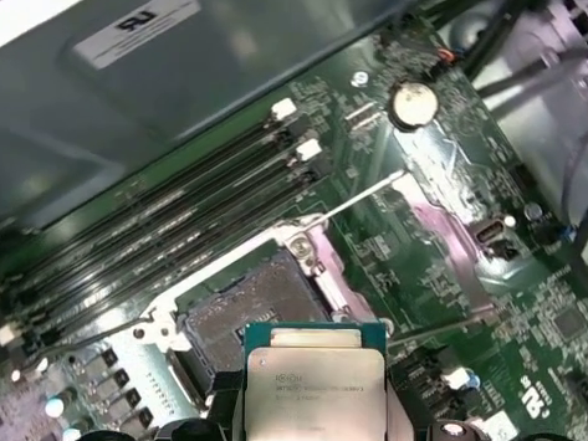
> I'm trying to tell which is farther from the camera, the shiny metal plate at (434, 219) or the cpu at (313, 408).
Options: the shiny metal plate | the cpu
the shiny metal plate
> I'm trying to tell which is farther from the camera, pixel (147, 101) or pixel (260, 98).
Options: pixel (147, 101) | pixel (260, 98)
pixel (260, 98)
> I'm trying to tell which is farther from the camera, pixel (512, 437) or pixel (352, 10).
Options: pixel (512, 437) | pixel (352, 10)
pixel (512, 437)
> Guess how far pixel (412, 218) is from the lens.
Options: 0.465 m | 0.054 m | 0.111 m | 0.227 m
0.227 m
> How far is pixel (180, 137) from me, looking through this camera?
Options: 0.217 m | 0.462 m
0.217 m
